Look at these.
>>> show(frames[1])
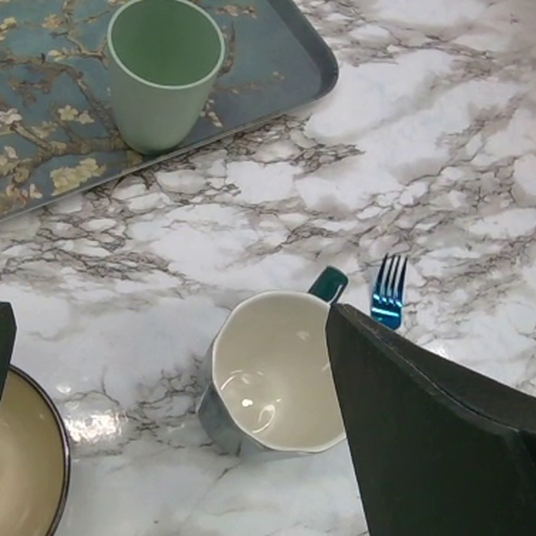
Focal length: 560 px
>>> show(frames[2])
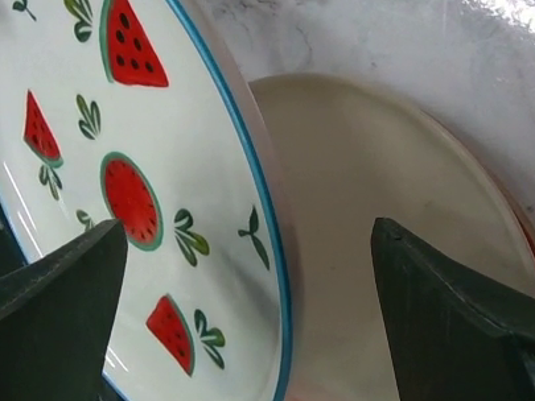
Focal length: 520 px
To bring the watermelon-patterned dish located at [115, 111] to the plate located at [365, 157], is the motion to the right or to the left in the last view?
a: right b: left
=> a: right
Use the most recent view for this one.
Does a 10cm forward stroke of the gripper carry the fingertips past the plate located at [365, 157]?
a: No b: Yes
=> b: Yes
